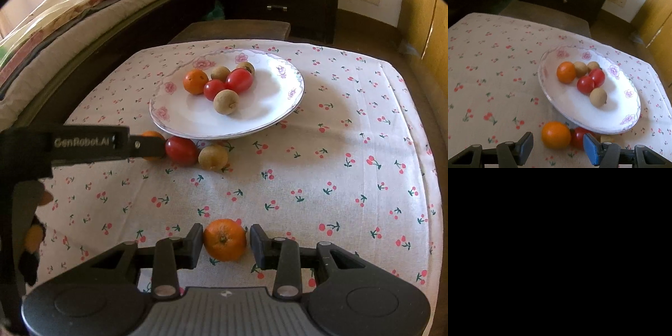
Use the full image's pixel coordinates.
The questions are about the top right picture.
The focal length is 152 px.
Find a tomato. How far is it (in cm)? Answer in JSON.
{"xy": [578, 138], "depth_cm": 18.0}
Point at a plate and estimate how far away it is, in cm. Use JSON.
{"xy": [612, 118], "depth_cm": 23.2}
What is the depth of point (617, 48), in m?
1.01
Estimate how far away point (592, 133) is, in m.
0.19
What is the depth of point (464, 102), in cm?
17.2
